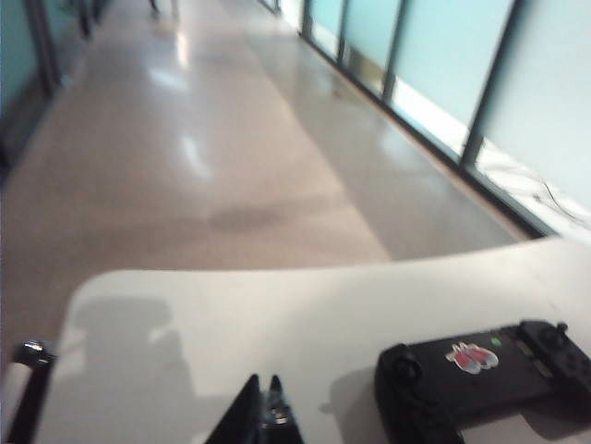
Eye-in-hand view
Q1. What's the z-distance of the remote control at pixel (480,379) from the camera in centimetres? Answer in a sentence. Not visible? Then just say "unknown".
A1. From the viewpoint of this photo, the remote control at pixel (480,379) is 39.9 cm away.

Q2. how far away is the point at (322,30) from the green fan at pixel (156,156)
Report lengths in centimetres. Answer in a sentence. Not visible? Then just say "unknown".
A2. unknown

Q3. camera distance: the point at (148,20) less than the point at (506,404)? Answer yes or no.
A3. no

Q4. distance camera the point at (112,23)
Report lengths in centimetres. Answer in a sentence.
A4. From the lens, the point at (112,23) is about 475.6 cm away.

